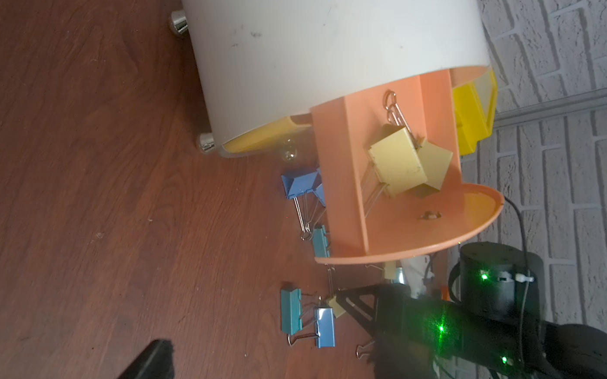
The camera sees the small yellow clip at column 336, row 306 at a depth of 46.4 cm.
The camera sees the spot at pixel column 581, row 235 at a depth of 69.7 cm.
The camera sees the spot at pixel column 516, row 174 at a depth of 81.1 cm.
